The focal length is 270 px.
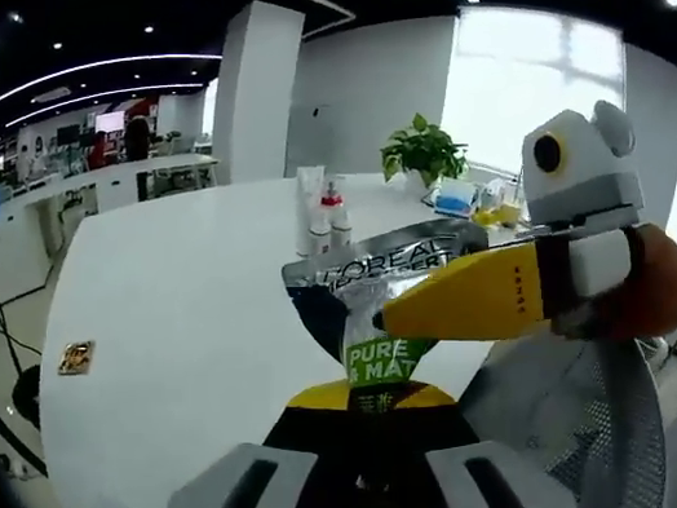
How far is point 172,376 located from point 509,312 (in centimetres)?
32.6

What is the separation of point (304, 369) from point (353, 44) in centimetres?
368.6

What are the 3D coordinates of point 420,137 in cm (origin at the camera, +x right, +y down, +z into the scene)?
(35.0, -51.3, 108.3)

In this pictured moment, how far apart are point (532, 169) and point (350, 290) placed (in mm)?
134

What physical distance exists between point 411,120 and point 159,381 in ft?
9.550

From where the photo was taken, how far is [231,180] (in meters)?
2.726

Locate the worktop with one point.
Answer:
(187, 314)

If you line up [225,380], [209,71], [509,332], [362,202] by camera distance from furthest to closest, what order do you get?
[209,71]
[362,202]
[225,380]
[509,332]

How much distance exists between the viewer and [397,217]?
33.43 inches

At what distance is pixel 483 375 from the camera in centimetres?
27.6

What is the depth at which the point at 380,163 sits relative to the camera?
289.8cm

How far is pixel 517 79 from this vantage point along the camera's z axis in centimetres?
169.7

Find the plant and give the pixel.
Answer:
(423, 149)

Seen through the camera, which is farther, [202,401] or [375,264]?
[202,401]

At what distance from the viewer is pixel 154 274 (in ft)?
1.424

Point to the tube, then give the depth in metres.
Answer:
(375,301), 0.107 metres

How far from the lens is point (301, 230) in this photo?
0.461m

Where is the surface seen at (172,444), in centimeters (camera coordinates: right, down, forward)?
(-16.3, 17.5, 17.4)

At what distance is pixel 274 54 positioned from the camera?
2342 mm

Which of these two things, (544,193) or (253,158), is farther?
(253,158)
